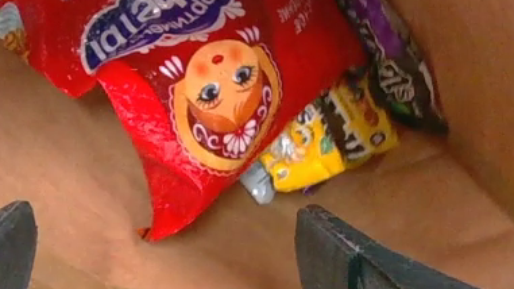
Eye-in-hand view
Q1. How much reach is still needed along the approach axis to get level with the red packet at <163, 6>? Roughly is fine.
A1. I'd say 5 inches.

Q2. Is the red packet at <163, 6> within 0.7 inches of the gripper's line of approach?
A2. No.

